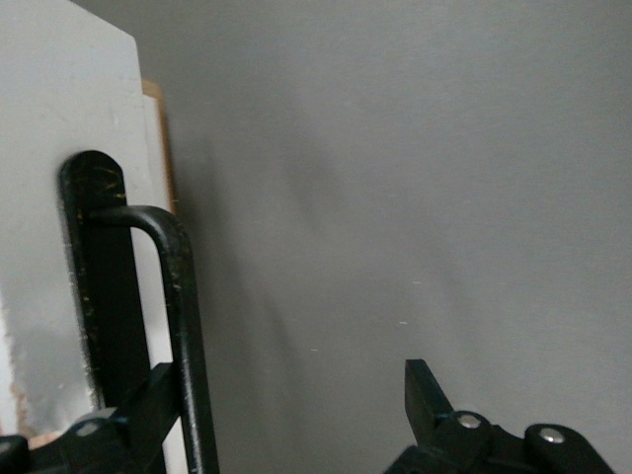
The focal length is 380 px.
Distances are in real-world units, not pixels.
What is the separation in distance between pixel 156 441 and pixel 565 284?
0.262m

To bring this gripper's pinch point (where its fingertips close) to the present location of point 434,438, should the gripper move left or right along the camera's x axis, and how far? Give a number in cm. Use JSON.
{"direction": "right", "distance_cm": 4.0}

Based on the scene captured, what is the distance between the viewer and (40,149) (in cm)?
13.4

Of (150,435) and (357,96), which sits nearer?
(150,435)

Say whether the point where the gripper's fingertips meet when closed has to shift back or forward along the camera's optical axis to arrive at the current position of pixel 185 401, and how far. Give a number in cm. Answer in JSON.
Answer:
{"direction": "back", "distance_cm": 3.0}

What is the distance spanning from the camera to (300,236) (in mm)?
290

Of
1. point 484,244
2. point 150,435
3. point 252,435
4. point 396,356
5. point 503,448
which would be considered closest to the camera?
point 503,448

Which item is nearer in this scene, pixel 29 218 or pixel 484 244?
pixel 29 218

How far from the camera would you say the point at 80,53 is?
151 mm

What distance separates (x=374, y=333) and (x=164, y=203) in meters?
0.187

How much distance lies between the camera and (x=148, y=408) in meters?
0.122

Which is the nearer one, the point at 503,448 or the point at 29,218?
the point at 503,448

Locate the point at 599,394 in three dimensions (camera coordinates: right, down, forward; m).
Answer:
(0.197, 0.108, 0.267)

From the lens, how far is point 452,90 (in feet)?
0.836

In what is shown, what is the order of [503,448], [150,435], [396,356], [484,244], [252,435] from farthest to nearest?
[252,435]
[396,356]
[484,244]
[150,435]
[503,448]

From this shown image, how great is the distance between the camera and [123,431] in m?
0.110

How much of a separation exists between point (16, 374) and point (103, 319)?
31 millimetres

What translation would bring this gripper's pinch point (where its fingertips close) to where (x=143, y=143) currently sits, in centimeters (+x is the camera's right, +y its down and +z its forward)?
(-7.3, -10.8, 1.6)

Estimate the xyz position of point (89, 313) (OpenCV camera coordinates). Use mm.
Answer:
(-88, 28, 145)

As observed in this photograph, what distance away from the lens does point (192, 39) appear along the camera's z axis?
11.15 inches

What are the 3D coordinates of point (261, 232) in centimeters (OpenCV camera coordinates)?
(-4.5, -0.7, 29.5)

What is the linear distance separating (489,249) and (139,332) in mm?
223

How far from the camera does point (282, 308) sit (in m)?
0.302

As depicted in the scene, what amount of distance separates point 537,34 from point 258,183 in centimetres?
21.0

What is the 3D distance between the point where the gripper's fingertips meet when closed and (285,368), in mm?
151

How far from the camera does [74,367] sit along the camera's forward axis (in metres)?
0.142

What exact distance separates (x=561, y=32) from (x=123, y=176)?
0.880 feet
